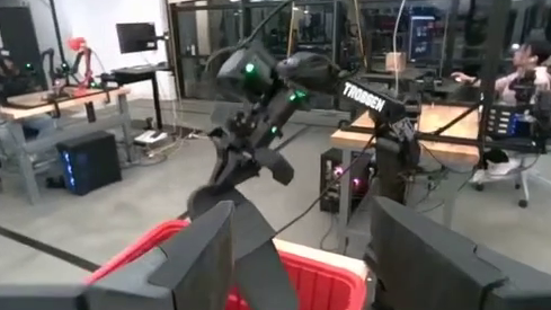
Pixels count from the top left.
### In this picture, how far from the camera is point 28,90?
Point 28,90 sits about 327.6 centimetres away.

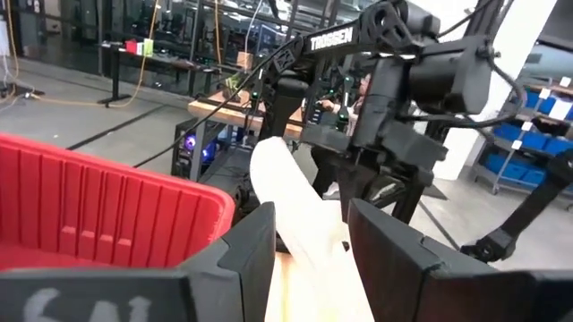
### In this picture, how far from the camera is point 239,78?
Point 239,78 sits about 245.7 centimetres away.

